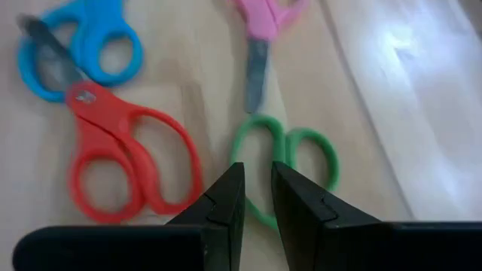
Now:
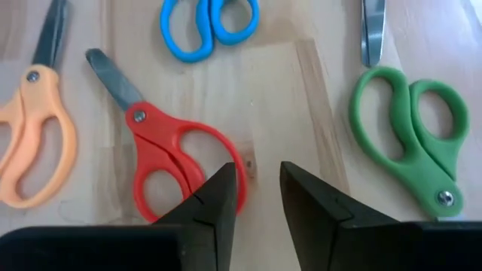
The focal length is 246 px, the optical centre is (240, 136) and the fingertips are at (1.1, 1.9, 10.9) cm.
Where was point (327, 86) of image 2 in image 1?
[210, 129]
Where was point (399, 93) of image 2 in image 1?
[278, 141]
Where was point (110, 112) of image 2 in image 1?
out of view
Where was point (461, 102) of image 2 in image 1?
[333, 150]
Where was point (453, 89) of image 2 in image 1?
[326, 138]
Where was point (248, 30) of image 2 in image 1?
[128, 72]
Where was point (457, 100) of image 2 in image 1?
[330, 148]
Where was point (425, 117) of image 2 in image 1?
[304, 164]
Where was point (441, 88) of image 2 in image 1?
[317, 136]
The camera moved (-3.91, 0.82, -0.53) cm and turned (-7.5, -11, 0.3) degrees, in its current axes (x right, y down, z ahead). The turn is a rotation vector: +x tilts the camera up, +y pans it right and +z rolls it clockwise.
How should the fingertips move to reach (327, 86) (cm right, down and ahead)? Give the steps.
Same point in image 1: (210, 129)
Lens distortion: small
With the camera's turn undone = (210, 129) rotated by (7.5, 11, -0.3) degrees = (257, 97)
Parallax in x = 257 - 327 = -70 px
Pixels from centre = 257 - 240 = 17 px
Depth = (focal length * move right - pixels from centre * move ahead) / parallax = (246 * (-3.91) - 17 * (-0.53)) / (-70) = (-961.86 - (-9.01)) / (-70) = -952.85 / (-70) = 13.6 cm
Right of the camera = (x - centre x) * depth / focal length = (327 - 240) * 13.6 / 246 = 4.8 cm
Down from the camera = (y - centre y) * depth / focal length = (86 - 136) * 13.6 / 246 = -2.8 cm
From the fingertips = (right, down, depth) - fingertips = (4.8, -2.8, 13.6) - (1.1, 1.9, 10.9) = (3.7, -4.7, 2.7) cm
Between the fingers? no
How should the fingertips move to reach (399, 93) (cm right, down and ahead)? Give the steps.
Same point in image 1: (278, 141)
Lens distortion: small
With the camera's turn undone = (278, 141) rotated by (7.5, 11, -0.3) degrees = (329, 108)
Parallax in x = 329 - 399 = -70 px
Pixels from centre = 329 - 240 = 89 px
Depth = (focal length * move right - pixels from centre * move ahead) / parallax = (246 * (-3.91) - 89 * (-0.53)) / (-70) = (-961.86 - (-47.17)) / (-70) = -914.69 / (-70) = 13.1 cm
Right of the camera = (x - centre x) * depth / focal length = (399 - 240) * 13.1 / 246 = 8.5 cm
Down from the camera = (y - centre y) * depth / focal length = (93 - 136) * 13.1 / 246 = -2.3 cm
From the fingertips = (right, down, depth) - fingertips = (8.5, -2.3, 13.1) - (1.1, 1.9, 10.9) = (7.4, -4.2, 2.2) cm
Between the fingers? no
